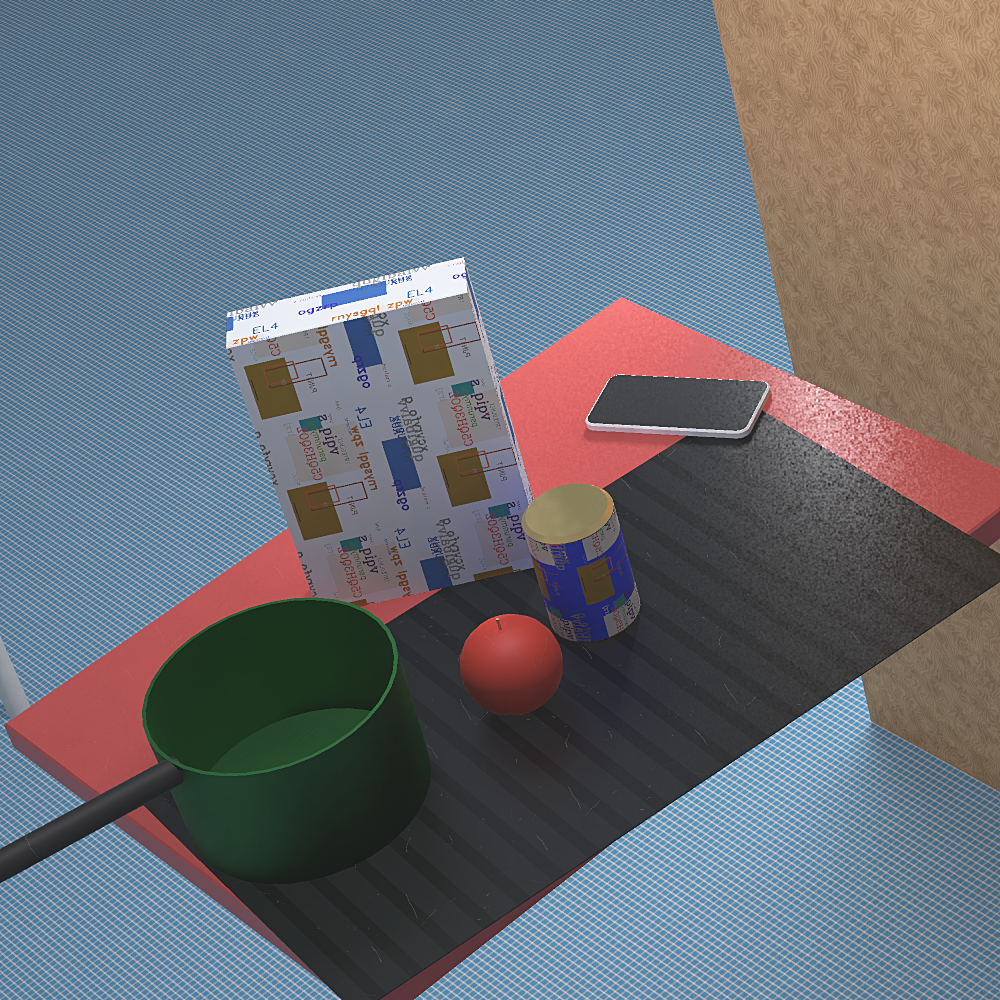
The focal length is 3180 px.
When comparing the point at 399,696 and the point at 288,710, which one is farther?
the point at 288,710

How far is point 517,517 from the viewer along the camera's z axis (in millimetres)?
2588

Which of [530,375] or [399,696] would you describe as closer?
[399,696]

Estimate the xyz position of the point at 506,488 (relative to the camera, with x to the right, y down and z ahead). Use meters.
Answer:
(0.005, -0.009, 2.570)

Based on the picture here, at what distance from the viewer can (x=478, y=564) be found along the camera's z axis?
8.578 feet

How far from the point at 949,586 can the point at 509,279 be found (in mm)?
1827

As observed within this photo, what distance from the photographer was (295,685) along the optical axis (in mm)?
2519

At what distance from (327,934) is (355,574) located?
0.380 metres

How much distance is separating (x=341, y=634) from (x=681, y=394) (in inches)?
17.26

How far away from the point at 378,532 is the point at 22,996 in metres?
1.003

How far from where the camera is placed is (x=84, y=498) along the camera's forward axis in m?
4.065

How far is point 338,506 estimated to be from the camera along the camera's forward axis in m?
2.571

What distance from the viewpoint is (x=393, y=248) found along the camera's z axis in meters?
4.368

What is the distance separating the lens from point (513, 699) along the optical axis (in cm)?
243.9

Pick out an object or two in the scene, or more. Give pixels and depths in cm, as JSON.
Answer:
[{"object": "phone", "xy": [678, 406], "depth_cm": 273.8}, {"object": "pot", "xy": [264, 719], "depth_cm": 253.0}]

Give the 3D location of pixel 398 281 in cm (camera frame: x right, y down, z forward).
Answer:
(-8.0, -17.1, 249.2)

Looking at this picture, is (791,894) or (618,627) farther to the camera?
(791,894)

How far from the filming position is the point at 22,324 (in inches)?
174.79
